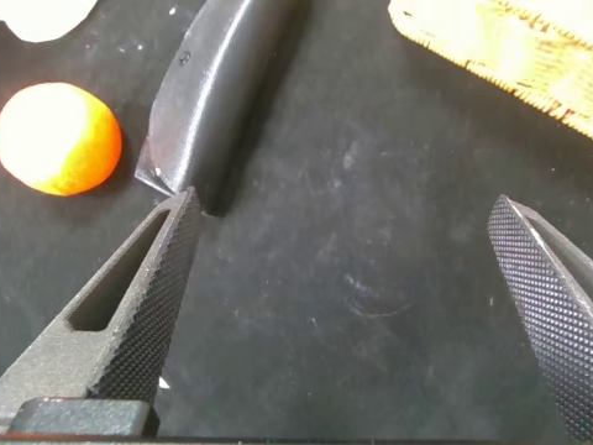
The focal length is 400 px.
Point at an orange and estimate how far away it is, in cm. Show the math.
Location: (58, 140)
Opposite edges: (33, 188), (82, 91)
Size in pixels = √((82 - 33)² + (188 - 91)²) = 109 px
True size ≈ 7.2 cm
Depth = focal length × true size / size in pixels = 400 × 7.2 / 109 = 26.4 cm
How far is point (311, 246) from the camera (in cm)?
24.6
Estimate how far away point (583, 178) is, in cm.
21.6
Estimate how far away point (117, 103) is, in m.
0.305
